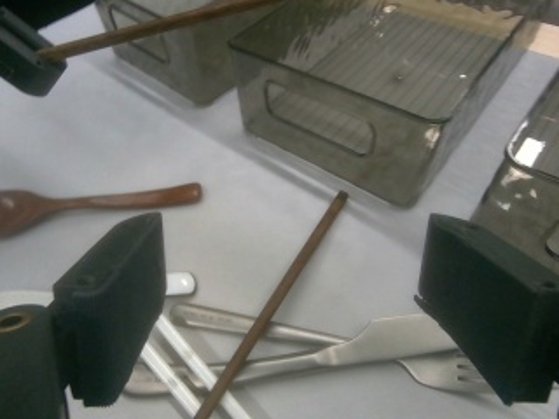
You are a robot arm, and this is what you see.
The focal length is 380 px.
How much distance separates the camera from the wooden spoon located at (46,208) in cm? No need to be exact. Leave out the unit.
26
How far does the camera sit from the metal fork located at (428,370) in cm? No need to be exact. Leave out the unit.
19
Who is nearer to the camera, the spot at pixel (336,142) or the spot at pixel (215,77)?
spot at pixel (336,142)
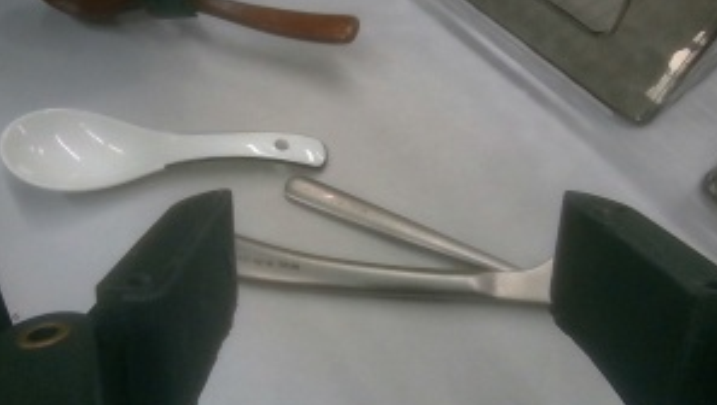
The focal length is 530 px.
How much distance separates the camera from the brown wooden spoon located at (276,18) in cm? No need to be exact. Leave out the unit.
25
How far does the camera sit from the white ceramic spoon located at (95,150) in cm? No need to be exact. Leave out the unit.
22
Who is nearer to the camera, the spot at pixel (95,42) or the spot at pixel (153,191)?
spot at pixel (153,191)
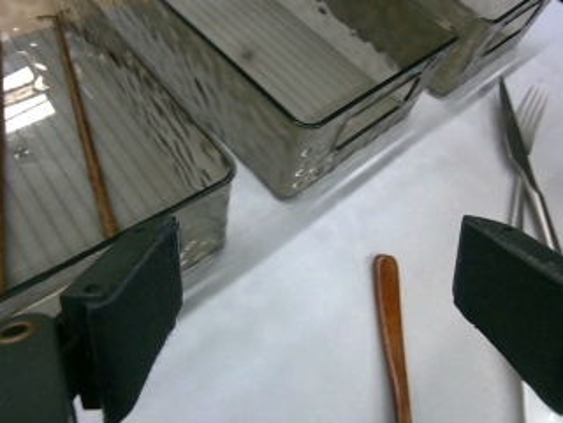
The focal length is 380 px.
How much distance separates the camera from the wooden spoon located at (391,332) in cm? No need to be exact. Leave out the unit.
22
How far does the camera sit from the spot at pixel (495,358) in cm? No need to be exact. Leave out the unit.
23
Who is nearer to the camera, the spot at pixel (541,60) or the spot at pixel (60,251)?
spot at pixel (60,251)
